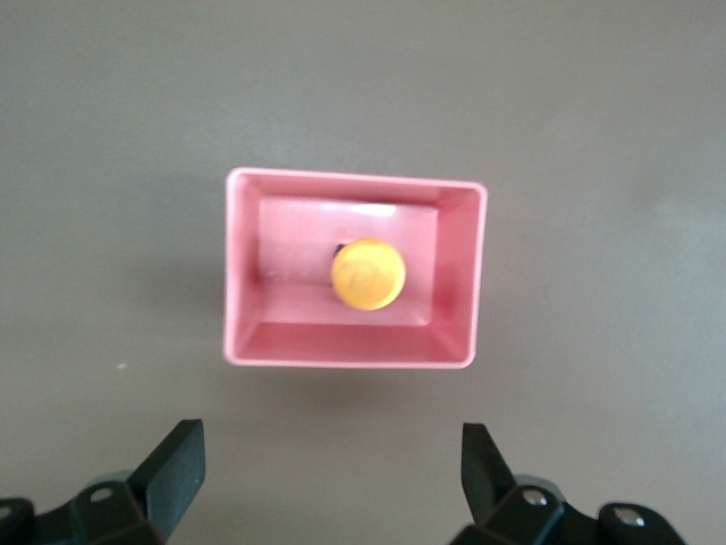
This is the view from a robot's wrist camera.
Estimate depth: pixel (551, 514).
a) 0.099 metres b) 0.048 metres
a) 0.099 metres

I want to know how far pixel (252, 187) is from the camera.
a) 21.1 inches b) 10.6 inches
b) 10.6 inches

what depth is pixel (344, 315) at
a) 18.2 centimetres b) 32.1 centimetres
b) 32.1 centimetres

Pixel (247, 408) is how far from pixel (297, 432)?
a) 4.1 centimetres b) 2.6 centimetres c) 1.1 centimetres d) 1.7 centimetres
a) 4.1 centimetres

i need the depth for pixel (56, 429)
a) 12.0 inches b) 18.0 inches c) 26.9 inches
a) 12.0 inches

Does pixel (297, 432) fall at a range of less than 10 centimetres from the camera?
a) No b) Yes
a) No

